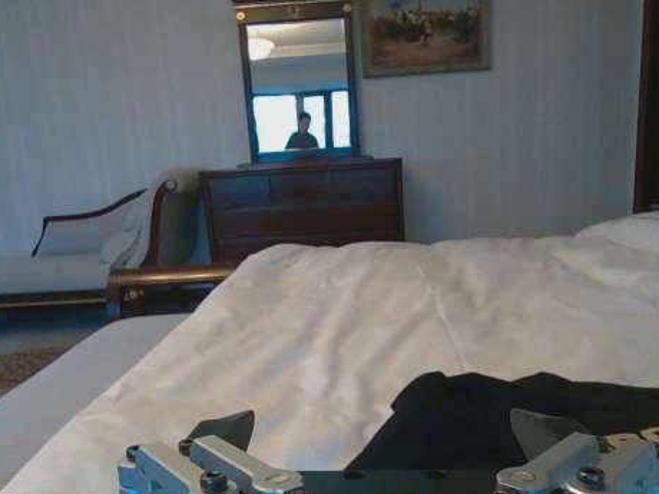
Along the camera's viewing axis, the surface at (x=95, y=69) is 373 centimetres out.
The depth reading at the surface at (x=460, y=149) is 372 centimetres.
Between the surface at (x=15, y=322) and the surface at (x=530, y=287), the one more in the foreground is the surface at (x=530, y=287).
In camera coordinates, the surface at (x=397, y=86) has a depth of 368 centimetres.
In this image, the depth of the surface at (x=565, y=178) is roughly 371 centimetres.
